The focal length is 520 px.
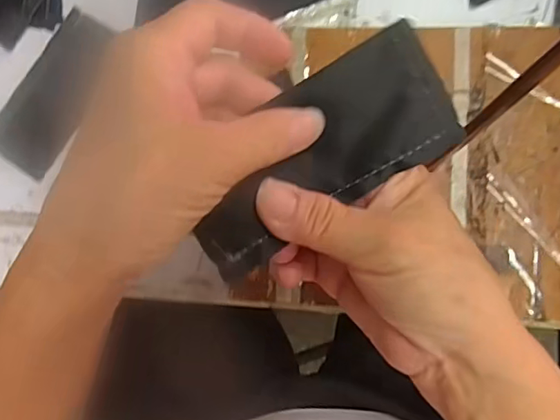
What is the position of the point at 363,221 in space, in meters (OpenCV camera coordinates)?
(0.031, 0.004, 0.201)

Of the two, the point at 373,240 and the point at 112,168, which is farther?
the point at 373,240

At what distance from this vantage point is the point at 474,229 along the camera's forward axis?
0.33 metres

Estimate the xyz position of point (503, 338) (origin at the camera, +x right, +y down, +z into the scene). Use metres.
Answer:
(0.082, 0.047, 0.204)

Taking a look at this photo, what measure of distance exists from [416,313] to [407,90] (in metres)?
0.09

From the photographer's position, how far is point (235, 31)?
20.0cm

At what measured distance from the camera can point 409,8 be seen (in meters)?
0.35

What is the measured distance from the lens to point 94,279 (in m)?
0.16

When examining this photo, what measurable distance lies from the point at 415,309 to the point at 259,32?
0.12 metres

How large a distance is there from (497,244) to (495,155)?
0.05m

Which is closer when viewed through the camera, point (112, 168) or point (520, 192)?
point (112, 168)

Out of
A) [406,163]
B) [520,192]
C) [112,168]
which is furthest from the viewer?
[520,192]

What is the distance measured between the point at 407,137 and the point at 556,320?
18.3 cm

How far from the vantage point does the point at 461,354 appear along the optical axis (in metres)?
0.20

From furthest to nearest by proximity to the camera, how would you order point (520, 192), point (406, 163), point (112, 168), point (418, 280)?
point (520, 192), point (406, 163), point (418, 280), point (112, 168)

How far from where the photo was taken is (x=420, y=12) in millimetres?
349

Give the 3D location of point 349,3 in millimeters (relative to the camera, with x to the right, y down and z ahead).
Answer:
(45, -137, 350)

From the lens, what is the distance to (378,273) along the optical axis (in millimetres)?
202

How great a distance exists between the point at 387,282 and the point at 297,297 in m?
0.13

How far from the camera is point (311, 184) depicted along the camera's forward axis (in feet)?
0.71

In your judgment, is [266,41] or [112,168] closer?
[112,168]

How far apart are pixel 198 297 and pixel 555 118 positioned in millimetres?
249

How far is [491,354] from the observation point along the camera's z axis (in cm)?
20.4
